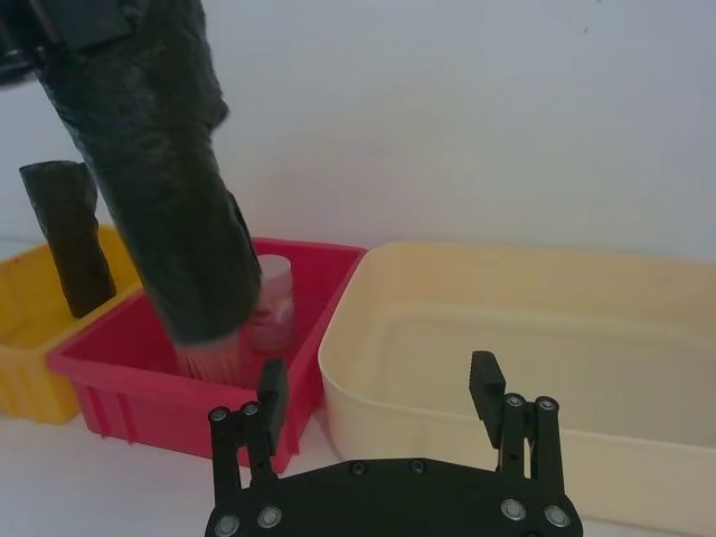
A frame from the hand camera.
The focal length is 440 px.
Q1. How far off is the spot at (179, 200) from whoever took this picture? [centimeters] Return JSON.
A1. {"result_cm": 17.7}

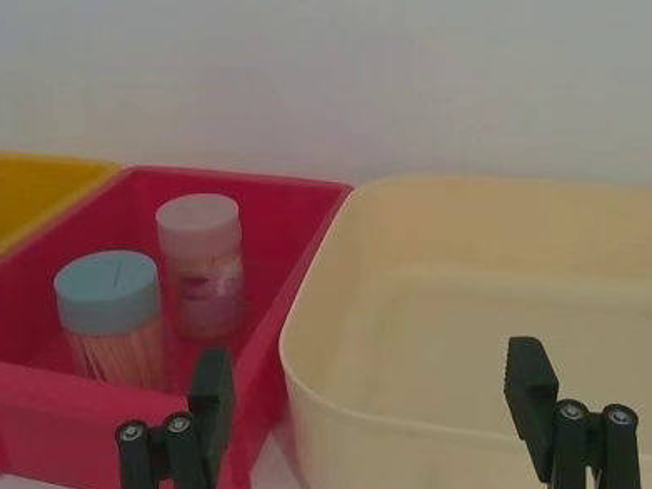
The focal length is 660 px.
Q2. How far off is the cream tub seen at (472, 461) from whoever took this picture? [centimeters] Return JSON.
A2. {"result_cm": 22.9}

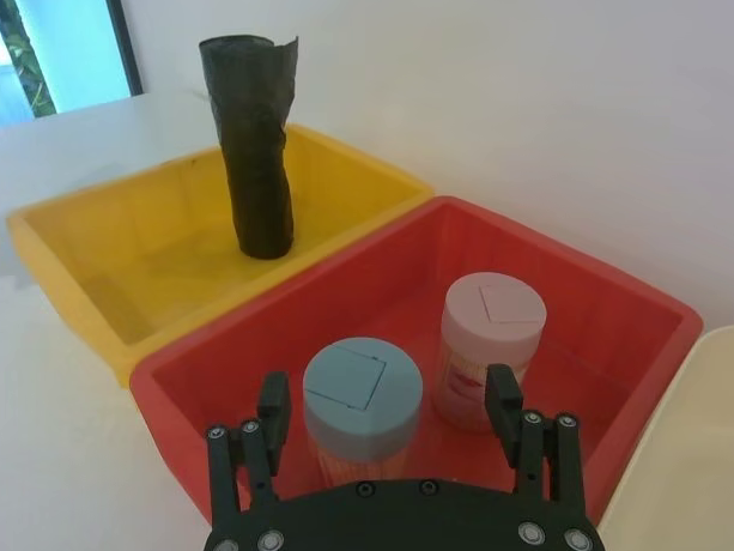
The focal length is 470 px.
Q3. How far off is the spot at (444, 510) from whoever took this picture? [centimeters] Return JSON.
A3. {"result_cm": 10.6}

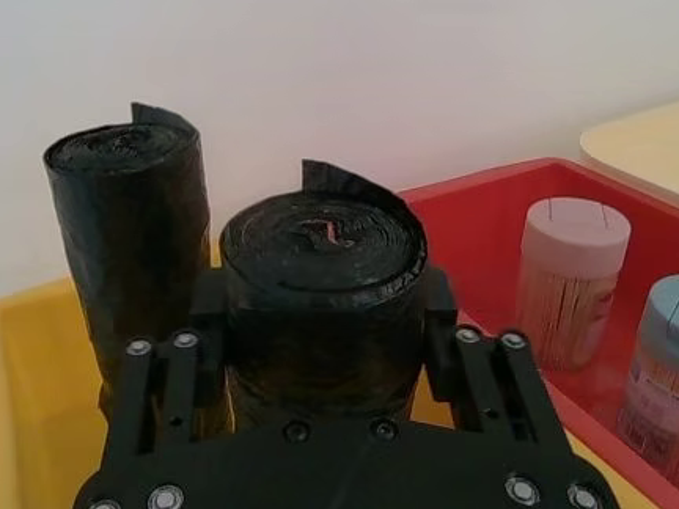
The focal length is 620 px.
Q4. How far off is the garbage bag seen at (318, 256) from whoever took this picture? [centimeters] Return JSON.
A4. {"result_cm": 15.3}

